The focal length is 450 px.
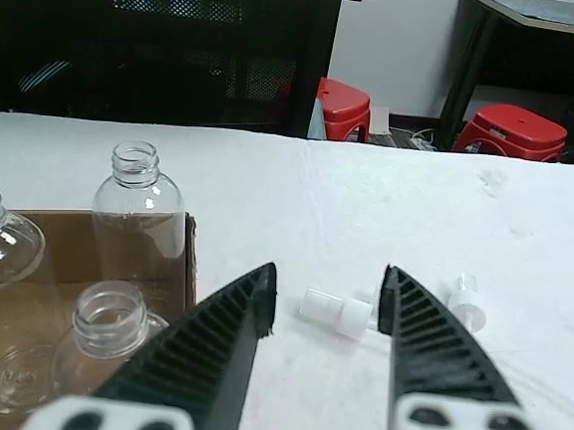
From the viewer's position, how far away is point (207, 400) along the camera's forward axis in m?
0.088

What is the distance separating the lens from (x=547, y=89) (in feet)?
6.501

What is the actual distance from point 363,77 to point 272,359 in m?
2.000

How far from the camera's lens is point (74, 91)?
2.115 ft

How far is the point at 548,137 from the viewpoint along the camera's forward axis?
1.496 meters

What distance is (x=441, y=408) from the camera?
2.91 inches

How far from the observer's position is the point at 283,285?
33.2cm

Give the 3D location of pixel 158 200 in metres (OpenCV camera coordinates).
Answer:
(-0.068, -0.008, 0.241)

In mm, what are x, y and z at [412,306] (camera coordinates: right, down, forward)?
(31, 22, 110)

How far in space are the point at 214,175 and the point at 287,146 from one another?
10.8 centimetres

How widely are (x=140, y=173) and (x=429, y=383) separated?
189 mm

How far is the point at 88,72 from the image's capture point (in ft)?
2.061

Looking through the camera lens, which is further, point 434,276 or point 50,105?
point 50,105

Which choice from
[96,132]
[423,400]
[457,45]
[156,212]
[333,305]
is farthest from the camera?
[457,45]

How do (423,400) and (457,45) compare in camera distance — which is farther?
(457,45)

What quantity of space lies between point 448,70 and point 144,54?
1796 mm

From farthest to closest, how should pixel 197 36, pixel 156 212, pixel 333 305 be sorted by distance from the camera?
pixel 197 36 → pixel 333 305 → pixel 156 212

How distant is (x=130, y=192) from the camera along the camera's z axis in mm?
235

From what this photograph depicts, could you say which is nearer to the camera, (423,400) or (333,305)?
(423,400)

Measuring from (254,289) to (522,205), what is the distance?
1.480 ft

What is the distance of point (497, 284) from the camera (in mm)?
373

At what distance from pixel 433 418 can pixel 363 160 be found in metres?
0.453

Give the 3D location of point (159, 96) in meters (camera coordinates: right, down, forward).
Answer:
(-0.184, -0.173, 0.662)
